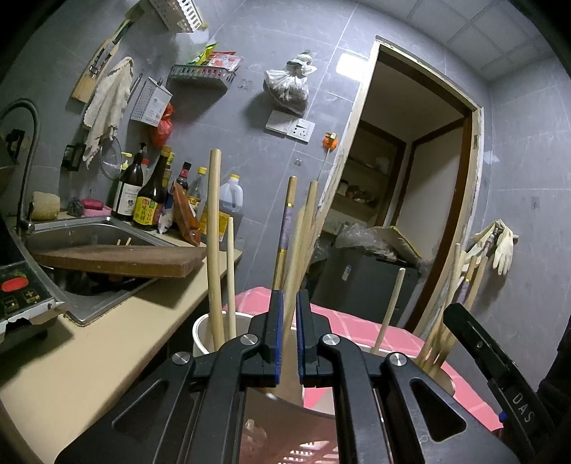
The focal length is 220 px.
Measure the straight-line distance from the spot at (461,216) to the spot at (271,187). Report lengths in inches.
37.5 inches
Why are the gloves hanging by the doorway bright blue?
The gloves hanging to the right of the doorway are actually a pale cream or white colour, not blue.
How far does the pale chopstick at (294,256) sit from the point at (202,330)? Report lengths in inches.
3.0 inches
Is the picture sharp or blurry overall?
Mostly sharp and clear
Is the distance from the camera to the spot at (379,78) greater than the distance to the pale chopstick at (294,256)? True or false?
True
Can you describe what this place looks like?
It looks like a kitchen with grey tiled walls, a metal sink on the left and a row of bottles along the counter. In front, wooden sticks stand in whitish containers near a pink surface, with black gripper parts at the bottom. A wood-framed doorway stands behind, and bags, baskets and a cloth hang on the wall.
